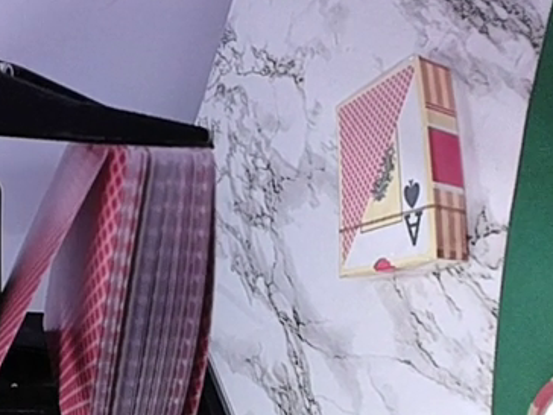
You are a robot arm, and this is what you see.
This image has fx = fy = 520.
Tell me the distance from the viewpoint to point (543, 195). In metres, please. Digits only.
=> 0.178
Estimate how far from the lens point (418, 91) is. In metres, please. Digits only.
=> 0.220
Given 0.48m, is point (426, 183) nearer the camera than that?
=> yes
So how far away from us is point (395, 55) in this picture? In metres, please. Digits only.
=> 0.266
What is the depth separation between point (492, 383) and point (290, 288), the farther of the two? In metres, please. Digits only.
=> 0.144
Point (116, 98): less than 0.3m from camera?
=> no
